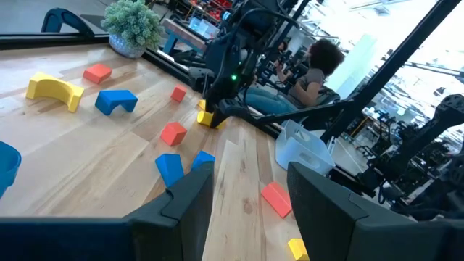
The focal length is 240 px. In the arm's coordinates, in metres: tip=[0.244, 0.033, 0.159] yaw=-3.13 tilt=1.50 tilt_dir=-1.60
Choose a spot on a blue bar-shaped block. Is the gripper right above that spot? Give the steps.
Blue bar-shaped block: pixel (206, 156)
Going straight down, the gripper lands: below the image
Gap right in the image ≈ 0.024 m
Gap up in the image ≈ 0.260 m
Image right, in the arm's axes = (cos(yaw), sin(yaw)) = (cos(-3.13), sin(-3.13)) = (-1.000, -0.012)
Image up, in the arm's axes = (-sin(yaw), cos(yaw)) = (0.012, -1.000)
Move = gap right * image right + gap up * image up = 0.024 * (-1.000, -0.012) + 0.260 * (0.012, -1.000) = (-0.021, -0.260) m
New position = tip + move = (0.244, 0.033) + (-0.021, -0.260) = (0.223, -0.227) m
Distance to move = sqrt((-0.021)^2 + (-0.260)^2) = 0.261 m
Lined up (within 0.02 m)? 0.261 >= 0.02, so no
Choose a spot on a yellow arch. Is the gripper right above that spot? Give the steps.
Yellow arch: pixel (47, 86)
Going straight down, the gripper lands: below the image
Gap right in the image ≈ -0.233 m
Gap up in the image ≈ 0.242 m
Image right, in the arm's axes = (cos(yaw), sin(yaw)) = (cos(-3.13), sin(-3.13)) = (-1.000, -0.012)
Image up, in the arm's axes = (-sin(yaw), cos(yaw)) = (0.012, -1.000)
Move = gap right * image right + gap up * image up = -0.233 * (-1.000, -0.012) + 0.242 * (0.012, -1.000) = (0.236, -0.239) m
New position = tip + move = (0.244, 0.033) + (0.236, -0.239) = (0.480, -0.206) m
Distance to move = sqrt(0.236^2 + (-0.239)^2) = 0.336 m
Lined up (within 0.02 m)? 0.336 >= 0.02, so no
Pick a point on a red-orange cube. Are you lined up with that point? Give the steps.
Red-orange cube: pixel (175, 131)
Going straight down, the gripper lands: below the image
Gap right in the image ≈ -0.043 m
Gap up in the image ≈ 0.287 m
Image right, in the arm's axes = (cos(yaw), sin(yaw)) = (cos(-3.13), sin(-3.13)) = (-1.000, -0.012)
Image up, in the arm's axes = (-sin(yaw), cos(yaw)) = (0.012, -1.000)
Move = gap right * image right + gap up * image up = -0.043 * (-1.000, -0.012) + 0.287 * (0.012, -1.000) = (0.046, -0.286) m
New position = tip + move = (0.244, 0.033) + (0.046, -0.286) = (0.290, -0.253) m
Distance to move = sqrt(0.046^2 + (-0.286)^2) = 0.290 m
Lined up (within 0.02 m)? 0.290 >= 0.02, so no
